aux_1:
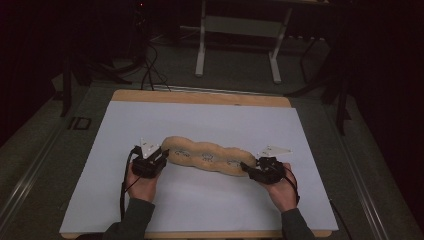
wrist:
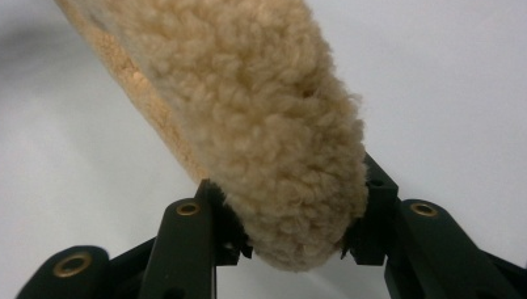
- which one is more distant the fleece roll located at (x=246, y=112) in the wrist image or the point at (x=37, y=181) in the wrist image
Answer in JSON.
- {"value": "point at (x=37, y=181) in the wrist image"}
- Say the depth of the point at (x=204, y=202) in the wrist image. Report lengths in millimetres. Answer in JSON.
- {"value_mm": 77}
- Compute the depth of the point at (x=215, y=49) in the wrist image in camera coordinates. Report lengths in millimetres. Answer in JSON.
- {"value_mm": 63}
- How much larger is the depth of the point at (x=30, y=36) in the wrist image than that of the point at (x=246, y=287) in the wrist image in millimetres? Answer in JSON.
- {"value_mm": 126}
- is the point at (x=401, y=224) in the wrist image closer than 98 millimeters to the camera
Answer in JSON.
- {"value": true}
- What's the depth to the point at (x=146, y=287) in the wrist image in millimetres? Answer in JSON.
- {"value_mm": 49}
